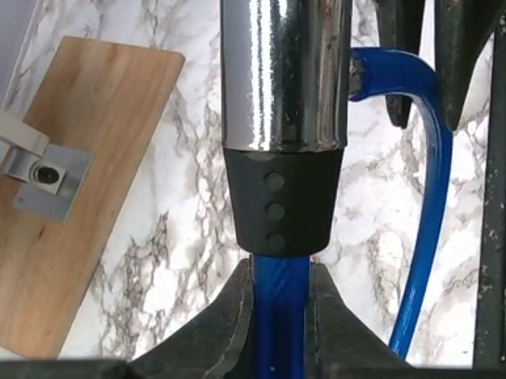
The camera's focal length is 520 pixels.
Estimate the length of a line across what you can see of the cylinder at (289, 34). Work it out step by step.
Real size ≈ 2.3 cm
Endpoints: (222, 34), (349, 34)
Size in the image = 349 - 222 = 127 px
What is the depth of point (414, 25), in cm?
17.9
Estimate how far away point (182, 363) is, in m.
0.08
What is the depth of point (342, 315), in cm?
10.1
